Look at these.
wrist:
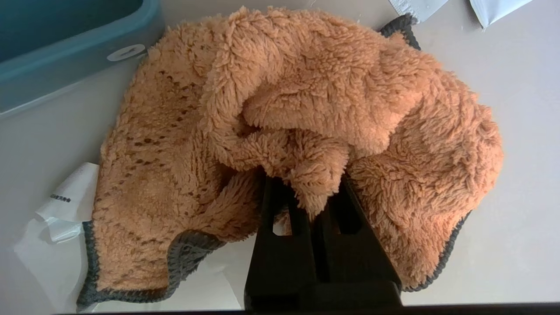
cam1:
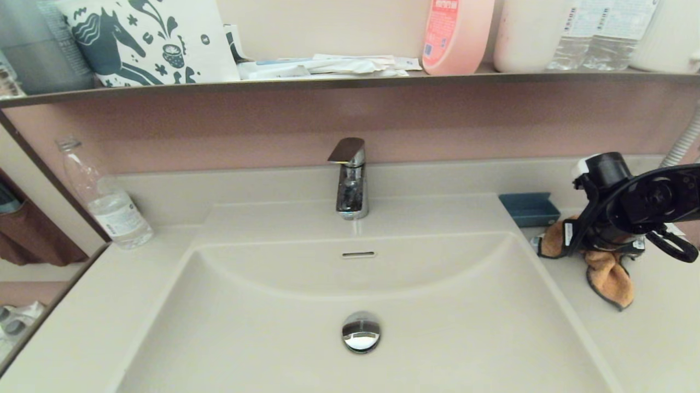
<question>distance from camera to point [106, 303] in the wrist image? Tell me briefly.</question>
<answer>About 19.1 centimetres from the camera.</answer>
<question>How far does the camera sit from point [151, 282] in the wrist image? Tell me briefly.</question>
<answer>Maybe 16.9 centimetres.</answer>
